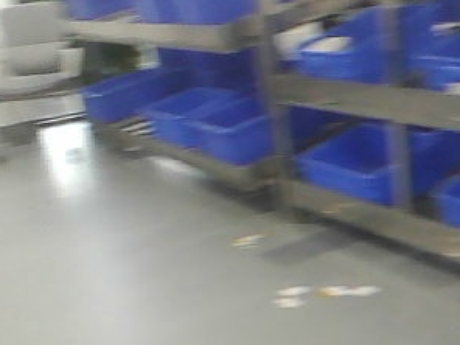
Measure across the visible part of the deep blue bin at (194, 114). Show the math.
Real span ~ 37.8 cm
Opposite edges: (155, 135), (234, 95)
Span in the image = sqrt((234 - 155)**2 + (135 - 95)**2) = 89 px
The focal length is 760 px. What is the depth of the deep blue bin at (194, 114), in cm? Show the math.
Distance from the camera = focal length * real span / span in the image = 760 * 37.8 / 89 = 322.8 cm
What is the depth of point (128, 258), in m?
2.747
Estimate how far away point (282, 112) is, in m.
2.675
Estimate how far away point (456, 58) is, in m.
2.133
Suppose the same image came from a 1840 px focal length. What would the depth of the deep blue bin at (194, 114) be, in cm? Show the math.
Distance from the camera = focal length * real span / span in the image = 1840 * 37.8 / 89 = 781.5 cm
